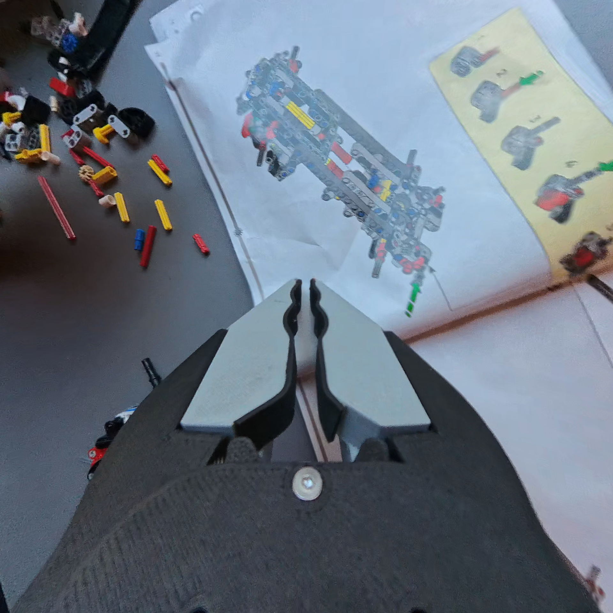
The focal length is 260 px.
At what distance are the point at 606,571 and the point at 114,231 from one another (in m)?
0.363

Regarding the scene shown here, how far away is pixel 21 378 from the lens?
8.92 inches

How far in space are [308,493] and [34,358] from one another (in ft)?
0.955

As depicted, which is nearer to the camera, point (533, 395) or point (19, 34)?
point (533, 395)

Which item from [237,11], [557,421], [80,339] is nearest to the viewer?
[557,421]

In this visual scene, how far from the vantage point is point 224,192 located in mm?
179

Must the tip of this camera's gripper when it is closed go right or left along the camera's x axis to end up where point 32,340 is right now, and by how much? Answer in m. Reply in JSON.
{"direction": "left", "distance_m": 0.237}

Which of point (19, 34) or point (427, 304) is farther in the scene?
point (19, 34)

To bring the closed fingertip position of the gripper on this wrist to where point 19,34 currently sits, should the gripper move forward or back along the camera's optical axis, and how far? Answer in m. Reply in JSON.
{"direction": "forward", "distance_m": 0.067}

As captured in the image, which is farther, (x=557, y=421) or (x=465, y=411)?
(x=557, y=421)

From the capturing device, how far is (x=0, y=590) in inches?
9.47

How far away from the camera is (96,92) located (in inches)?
7.70

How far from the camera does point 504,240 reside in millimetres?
126

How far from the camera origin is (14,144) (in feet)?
0.701

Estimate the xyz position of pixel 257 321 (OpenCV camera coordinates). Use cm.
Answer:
(-1.9, 0.6, 10.1)

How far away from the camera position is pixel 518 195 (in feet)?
0.411

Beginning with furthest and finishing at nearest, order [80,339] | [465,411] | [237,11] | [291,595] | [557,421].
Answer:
1. [80,339]
2. [237,11]
3. [557,421]
4. [465,411]
5. [291,595]

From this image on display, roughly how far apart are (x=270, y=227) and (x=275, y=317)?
0.287 ft

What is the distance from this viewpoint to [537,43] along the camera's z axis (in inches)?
5.08

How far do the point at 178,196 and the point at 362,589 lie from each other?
8.63 inches

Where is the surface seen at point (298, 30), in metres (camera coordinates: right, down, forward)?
(-0.005, -0.171, 0.159)

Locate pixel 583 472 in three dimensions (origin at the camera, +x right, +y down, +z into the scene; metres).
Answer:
(0.140, 0.084, 0.130)

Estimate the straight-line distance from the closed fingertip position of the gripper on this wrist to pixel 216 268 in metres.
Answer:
0.071

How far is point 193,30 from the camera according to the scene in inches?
7.04

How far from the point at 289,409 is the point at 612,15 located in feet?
0.792

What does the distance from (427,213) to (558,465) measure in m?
0.147

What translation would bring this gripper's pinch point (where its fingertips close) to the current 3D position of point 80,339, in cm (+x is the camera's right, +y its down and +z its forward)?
(-18.5, 4.1, 5.8)
